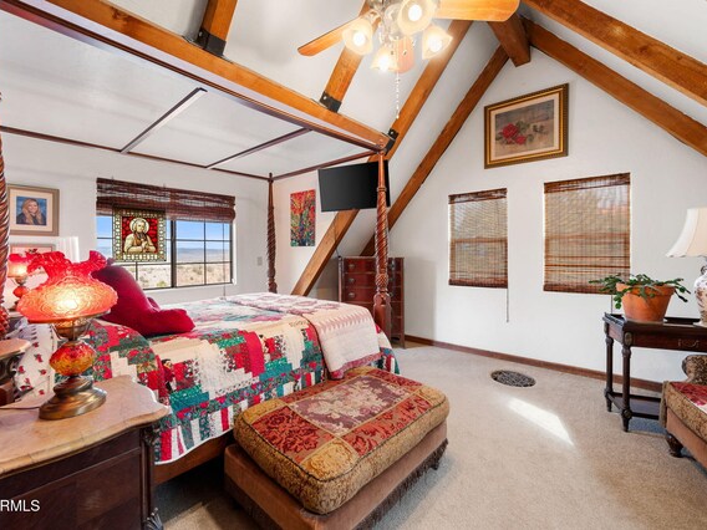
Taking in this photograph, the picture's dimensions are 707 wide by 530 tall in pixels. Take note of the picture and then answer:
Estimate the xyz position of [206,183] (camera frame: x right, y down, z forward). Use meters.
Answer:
(-2.00, -1.10, 4.37)

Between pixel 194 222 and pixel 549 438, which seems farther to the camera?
pixel 194 222

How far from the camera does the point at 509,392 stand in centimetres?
295

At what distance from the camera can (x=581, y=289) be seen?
3338mm

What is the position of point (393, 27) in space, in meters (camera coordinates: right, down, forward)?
(0.21, -1.23, 1.70)

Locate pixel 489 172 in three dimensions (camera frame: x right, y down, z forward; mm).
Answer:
(1609, -1098, 3877)

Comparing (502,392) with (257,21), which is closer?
(257,21)

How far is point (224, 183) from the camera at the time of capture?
455 centimetres

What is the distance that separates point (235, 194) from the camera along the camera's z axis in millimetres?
4679

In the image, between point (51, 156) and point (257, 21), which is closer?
point (257, 21)

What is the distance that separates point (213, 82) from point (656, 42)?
9.35 feet

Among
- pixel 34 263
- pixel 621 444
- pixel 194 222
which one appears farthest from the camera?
pixel 194 222

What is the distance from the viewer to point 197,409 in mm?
1557

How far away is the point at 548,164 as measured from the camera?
350cm

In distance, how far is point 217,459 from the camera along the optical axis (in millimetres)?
1940

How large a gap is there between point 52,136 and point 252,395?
315 centimetres

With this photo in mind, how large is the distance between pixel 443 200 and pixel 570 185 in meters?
1.38

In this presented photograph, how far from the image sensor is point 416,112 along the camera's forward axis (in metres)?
3.48

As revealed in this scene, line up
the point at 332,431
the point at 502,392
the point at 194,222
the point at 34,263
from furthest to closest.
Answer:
the point at 194,222 > the point at 502,392 > the point at 332,431 > the point at 34,263

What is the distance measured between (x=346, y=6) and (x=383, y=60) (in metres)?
0.90

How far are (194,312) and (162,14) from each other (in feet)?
6.04

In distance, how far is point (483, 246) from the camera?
13.0ft

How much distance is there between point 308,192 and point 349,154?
0.99 m
